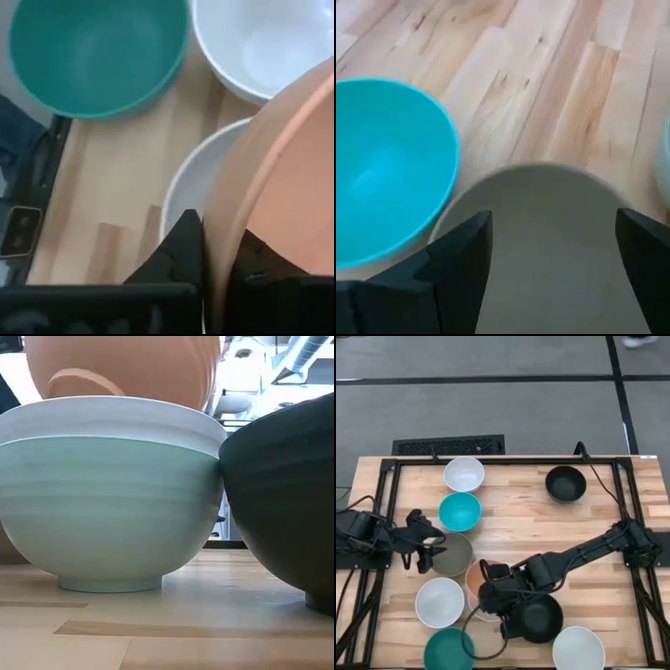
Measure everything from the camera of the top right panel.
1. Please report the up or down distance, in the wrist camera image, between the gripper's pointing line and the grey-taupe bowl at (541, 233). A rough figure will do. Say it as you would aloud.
Down: eight centimetres.
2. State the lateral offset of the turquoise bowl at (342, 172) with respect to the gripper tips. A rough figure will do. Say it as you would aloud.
Left: seventeen centimetres.
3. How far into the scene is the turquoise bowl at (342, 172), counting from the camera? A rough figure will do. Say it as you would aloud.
Twenty-six centimetres.
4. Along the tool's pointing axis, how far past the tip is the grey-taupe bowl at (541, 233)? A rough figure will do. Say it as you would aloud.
Thirteen centimetres.
